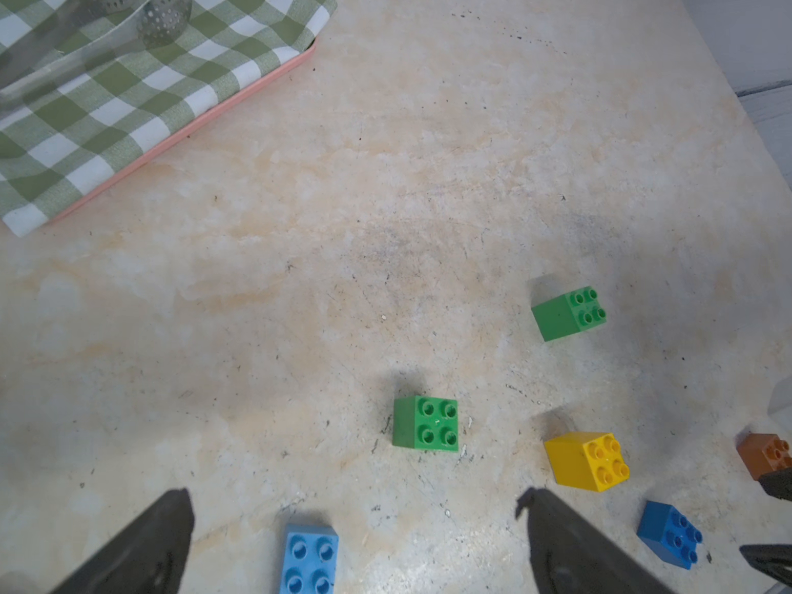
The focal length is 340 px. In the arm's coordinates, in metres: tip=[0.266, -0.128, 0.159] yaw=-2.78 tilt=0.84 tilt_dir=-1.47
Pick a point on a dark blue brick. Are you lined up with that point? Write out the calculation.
Dark blue brick: at (668, 533)
Where the gripper would land if lowered straight down: (288, 460)
Gap right in the image ≈ 0.298 m
Gap up in the image ≈ -0.056 m
Image right, in the arm's axes = (cos(yaw), sin(yaw)) = (cos(-2.78), sin(-2.78)) = (-0.935, -0.354)
Image up, in the arm's axes = (-sin(yaw), cos(yaw)) = (0.354, -0.935)
Move = gap right · image right + gap up · image up = 0.298 · (-0.935, -0.354) + (-0.056) · (0.354, -0.935) = (-0.298, -0.053) m
Goal = tip + move = (0.266, -0.128) + (-0.298, -0.053) = (-0.032, -0.181) m
Distance to move = √((-0.298)² + (-0.053)²) = 0.303 m
Lined up (within 0.02 m)? 0.303 ≥ 0.02, so no
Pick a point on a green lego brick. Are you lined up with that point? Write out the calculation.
Green lego brick: at (425, 417)
Where the gripper would land if lowered straight down: (288, 460)
Gap right in the image ≈ 0.083 m
Gap up in the image ≈ 0.024 m
Image right, in the arm's axes = (cos(yaw), sin(yaw)) = (cos(-2.78), sin(-2.78)) = (-0.935, -0.354)
Image up, in the arm's axes = (-sin(yaw), cos(yaw)) = (0.354, -0.935)
Move = gap right · image right + gap up · image up = 0.083 · (-0.935, -0.354) + 0.024 · (0.354, -0.935) = (-0.069, -0.052) m
Goal = tip + move = (0.266, -0.128) + (-0.069, -0.052) = (0.197, -0.180) m
Distance to move = √((-0.069)² + (-0.052)²) = 0.086 m
Lined up (within 0.02 m)? 0.086 ≥ 0.02, so no
